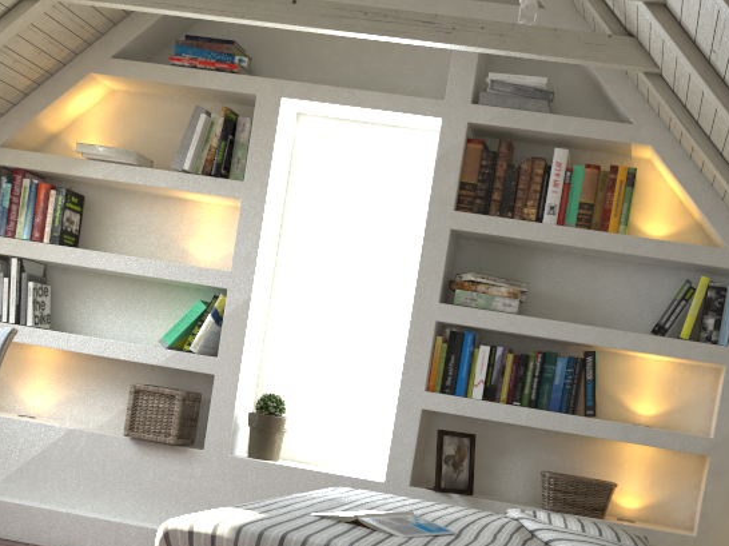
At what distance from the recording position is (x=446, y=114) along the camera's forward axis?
435 centimetres

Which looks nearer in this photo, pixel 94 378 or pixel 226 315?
pixel 226 315

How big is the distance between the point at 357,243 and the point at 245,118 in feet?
2.08

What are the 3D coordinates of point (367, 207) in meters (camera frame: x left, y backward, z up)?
(-0.02, -4.74, 0.25)

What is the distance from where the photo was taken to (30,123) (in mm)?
4728

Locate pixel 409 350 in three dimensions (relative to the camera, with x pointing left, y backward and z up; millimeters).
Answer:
(-161, -4261, -278)

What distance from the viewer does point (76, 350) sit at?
4555mm

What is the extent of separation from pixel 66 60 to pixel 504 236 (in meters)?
1.77

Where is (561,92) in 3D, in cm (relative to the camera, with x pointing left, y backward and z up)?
(-73, -446, 66)

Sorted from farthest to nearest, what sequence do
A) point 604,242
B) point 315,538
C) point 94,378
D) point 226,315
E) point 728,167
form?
1. point 94,378
2. point 226,315
3. point 604,242
4. point 728,167
5. point 315,538

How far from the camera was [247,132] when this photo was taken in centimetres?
453

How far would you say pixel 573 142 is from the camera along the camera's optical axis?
14.2ft

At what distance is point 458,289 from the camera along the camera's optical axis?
4.28 meters

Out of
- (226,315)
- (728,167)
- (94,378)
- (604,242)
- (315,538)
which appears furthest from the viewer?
(94,378)

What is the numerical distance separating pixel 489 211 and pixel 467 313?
37 centimetres

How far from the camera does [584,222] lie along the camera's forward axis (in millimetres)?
4210

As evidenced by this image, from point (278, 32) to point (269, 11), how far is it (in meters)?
0.78

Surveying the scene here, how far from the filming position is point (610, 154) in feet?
14.4

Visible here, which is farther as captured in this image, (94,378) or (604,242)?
(94,378)

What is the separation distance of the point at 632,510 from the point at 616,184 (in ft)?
3.87

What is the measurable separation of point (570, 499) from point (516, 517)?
0.81 meters

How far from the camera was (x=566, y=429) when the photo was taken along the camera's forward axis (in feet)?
13.4

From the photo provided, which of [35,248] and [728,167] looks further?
[35,248]
